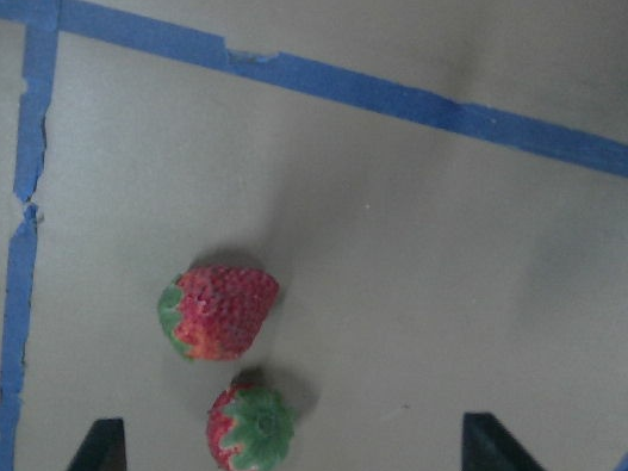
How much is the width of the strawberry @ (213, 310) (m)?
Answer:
0.035 m
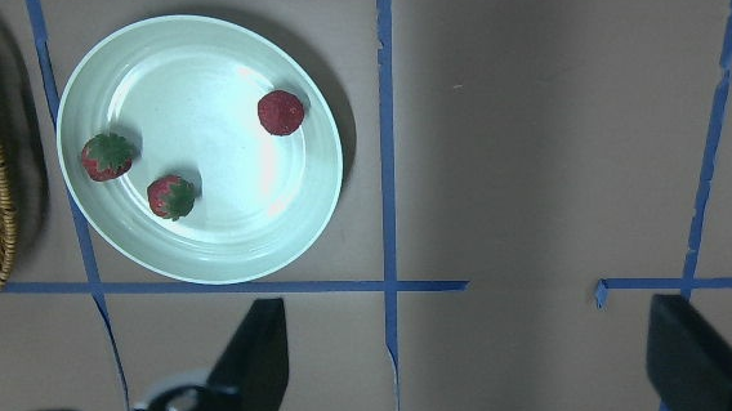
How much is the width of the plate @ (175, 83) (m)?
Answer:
0.195 m
